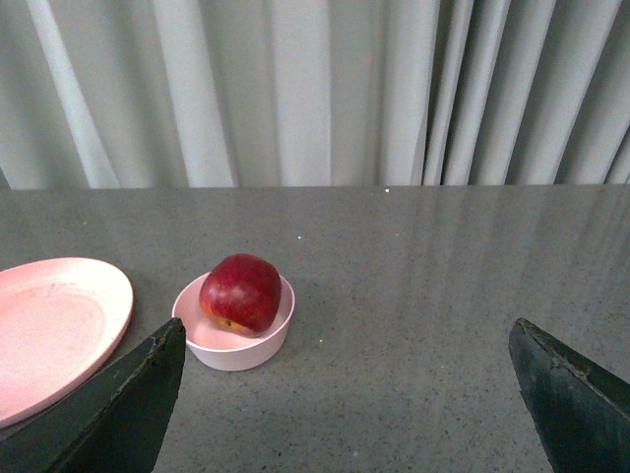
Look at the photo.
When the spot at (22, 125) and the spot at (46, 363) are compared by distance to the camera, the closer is the spot at (46, 363).
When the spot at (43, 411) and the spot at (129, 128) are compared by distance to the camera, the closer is the spot at (43, 411).
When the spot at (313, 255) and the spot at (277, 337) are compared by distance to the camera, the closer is the spot at (277, 337).
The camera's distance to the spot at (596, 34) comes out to 55.9 cm.
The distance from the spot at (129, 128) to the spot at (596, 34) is 74.5 cm.
